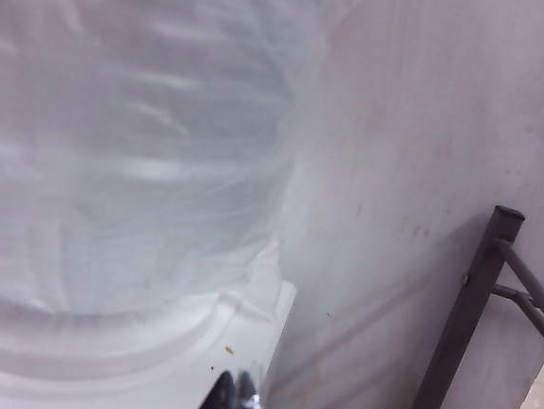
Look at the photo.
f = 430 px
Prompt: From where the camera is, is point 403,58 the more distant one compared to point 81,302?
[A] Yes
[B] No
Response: A

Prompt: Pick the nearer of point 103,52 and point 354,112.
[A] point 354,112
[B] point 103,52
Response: B

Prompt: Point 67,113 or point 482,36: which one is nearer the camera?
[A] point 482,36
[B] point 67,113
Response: B

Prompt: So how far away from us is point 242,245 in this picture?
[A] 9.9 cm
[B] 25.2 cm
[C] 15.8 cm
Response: B

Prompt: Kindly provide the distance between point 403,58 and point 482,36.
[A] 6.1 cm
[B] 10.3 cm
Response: A

